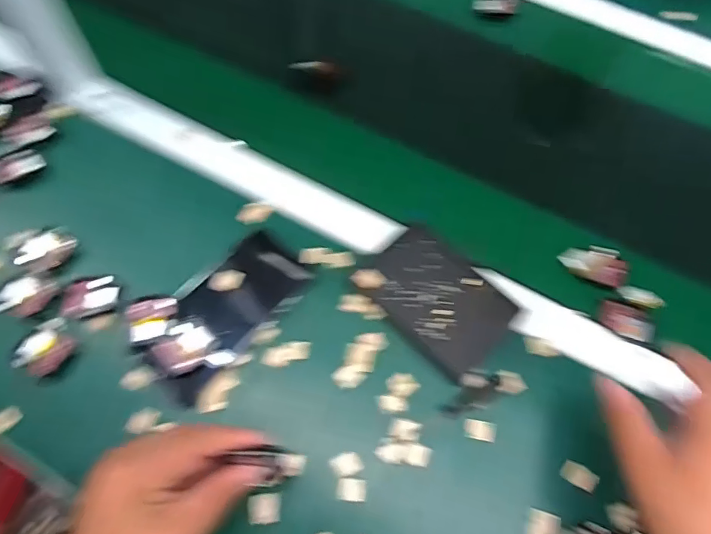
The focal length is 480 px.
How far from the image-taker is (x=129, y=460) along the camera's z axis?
0.286m

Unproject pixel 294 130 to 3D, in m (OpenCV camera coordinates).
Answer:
(-0.095, -0.211, 0.740)

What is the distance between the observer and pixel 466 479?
397mm

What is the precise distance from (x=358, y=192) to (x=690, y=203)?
0.537 meters

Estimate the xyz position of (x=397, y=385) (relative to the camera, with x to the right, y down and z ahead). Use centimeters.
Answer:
(3.6, 10.3, 41.4)

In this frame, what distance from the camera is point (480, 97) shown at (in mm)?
829

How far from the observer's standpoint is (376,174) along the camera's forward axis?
2.679 feet

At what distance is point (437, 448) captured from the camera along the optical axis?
395mm

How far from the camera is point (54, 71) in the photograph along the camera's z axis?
20.15 inches

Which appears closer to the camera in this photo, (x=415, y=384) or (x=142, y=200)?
(x=415, y=384)

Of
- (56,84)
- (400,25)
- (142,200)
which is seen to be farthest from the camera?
(400,25)

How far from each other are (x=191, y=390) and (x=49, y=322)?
14.3 centimetres

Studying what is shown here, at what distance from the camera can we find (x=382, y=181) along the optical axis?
82.2 centimetres

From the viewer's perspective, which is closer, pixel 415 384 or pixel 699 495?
pixel 699 495

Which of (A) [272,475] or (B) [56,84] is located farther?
(B) [56,84]

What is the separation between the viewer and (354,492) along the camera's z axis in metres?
0.378

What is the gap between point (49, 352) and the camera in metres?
0.414

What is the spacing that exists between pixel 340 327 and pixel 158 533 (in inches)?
8.39

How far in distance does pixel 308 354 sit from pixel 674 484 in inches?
11.06

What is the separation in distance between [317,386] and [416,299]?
0.117 metres

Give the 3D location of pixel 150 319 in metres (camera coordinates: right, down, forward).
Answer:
(-0.177, 0.045, 0.414)

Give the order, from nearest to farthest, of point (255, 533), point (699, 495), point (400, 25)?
point (699, 495) → point (255, 533) → point (400, 25)

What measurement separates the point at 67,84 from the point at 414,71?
509mm
